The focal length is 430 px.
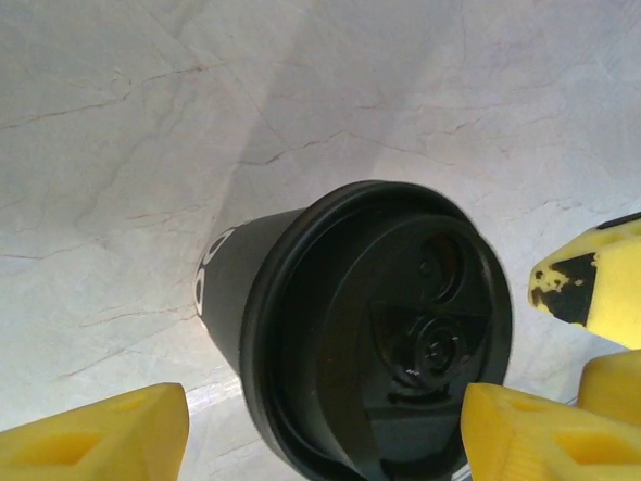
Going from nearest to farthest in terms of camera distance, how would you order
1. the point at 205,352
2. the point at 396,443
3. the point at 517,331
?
the point at 396,443 → the point at 205,352 → the point at 517,331

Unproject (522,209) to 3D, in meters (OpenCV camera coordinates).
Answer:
(0.155, -0.024, 0.327)

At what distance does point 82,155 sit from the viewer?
0.174 meters

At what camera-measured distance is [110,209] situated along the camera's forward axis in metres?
0.180

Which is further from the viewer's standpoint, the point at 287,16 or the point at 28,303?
the point at 287,16

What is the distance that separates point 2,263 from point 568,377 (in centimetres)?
42.1

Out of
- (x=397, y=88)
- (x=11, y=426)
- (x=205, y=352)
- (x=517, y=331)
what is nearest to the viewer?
(x=11, y=426)

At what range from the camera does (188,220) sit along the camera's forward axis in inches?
7.76

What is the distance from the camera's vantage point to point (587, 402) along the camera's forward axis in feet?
0.288

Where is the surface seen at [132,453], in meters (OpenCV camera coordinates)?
(-0.030, 0.034, 0.068)

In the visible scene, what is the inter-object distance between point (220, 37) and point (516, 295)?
27.5cm

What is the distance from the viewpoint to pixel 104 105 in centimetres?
17.7

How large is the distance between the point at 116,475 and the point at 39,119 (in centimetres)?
15.4

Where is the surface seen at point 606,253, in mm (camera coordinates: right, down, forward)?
(94, 4, 139)

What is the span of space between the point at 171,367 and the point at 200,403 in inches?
0.94

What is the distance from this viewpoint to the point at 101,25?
17.5 cm

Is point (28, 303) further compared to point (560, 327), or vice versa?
point (560, 327)

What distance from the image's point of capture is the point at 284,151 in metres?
0.221

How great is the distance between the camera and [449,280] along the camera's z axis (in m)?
0.117

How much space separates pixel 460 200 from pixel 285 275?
21.8 centimetres

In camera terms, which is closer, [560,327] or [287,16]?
[287,16]

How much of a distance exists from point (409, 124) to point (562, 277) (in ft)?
0.488

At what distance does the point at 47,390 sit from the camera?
0.171 meters
